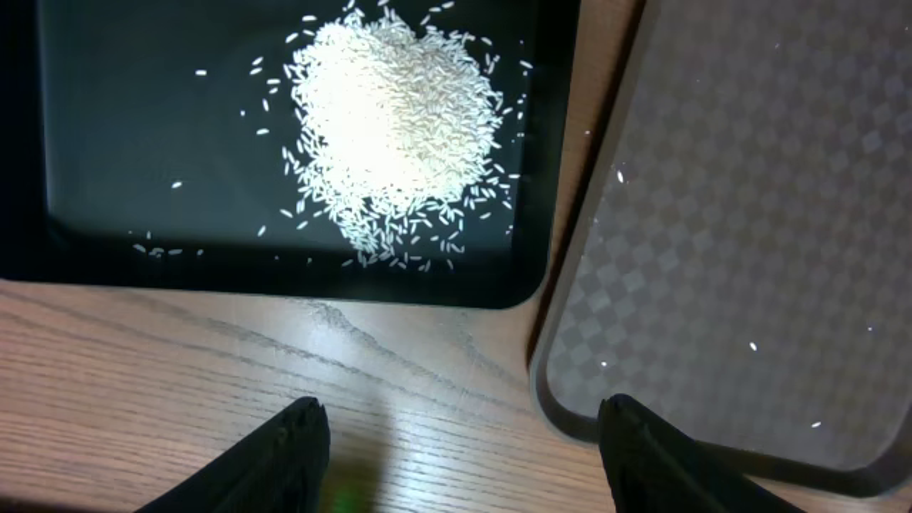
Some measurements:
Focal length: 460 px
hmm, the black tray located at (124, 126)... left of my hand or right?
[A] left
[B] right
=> [A] left
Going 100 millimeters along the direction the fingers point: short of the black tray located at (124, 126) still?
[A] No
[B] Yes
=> [B] Yes
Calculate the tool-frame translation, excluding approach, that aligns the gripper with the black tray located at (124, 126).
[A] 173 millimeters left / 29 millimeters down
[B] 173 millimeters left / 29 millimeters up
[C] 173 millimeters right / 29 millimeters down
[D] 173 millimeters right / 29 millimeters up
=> [B] 173 millimeters left / 29 millimeters up
